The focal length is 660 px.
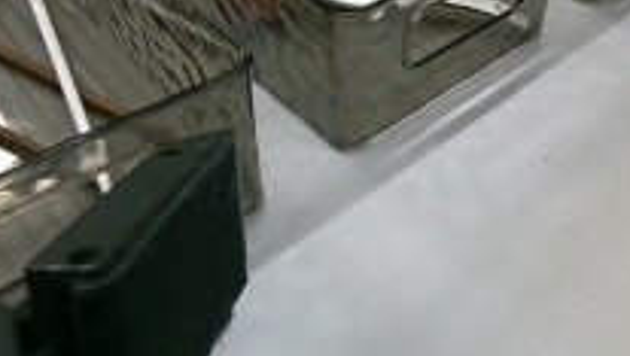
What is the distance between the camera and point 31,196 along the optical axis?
209 mm

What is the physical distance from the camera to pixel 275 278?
0.26 m

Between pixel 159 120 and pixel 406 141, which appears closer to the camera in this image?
pixel 159 120

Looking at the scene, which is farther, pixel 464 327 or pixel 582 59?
pixel 582 59

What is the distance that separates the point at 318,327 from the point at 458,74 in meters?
0.14

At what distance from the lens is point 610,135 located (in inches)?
11.92

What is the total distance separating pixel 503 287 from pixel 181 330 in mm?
195

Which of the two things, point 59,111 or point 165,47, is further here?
point 59,111

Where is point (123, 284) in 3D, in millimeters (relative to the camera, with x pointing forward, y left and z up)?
(68, 18, -10)

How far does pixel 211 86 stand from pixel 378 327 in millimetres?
104

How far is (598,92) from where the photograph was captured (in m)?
0.32

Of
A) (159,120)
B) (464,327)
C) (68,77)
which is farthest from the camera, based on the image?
(68,77)

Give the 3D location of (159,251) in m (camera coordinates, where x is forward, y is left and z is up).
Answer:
(0.075, 0.016, -0.008)

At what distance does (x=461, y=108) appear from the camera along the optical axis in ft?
1.05

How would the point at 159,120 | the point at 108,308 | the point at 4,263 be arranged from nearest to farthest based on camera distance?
the point at 108,308, the point at 159,120, the point at 4,263

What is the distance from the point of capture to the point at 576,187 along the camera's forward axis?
11.11 inches

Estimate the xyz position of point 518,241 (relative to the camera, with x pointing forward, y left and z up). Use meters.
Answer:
(0.266, -0.084, -0.027)

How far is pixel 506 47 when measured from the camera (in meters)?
0.34

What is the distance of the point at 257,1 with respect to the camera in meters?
0.29

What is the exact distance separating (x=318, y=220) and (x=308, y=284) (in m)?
0.03

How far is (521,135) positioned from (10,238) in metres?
0.22

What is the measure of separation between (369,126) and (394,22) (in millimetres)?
54

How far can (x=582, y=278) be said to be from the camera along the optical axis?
252mm
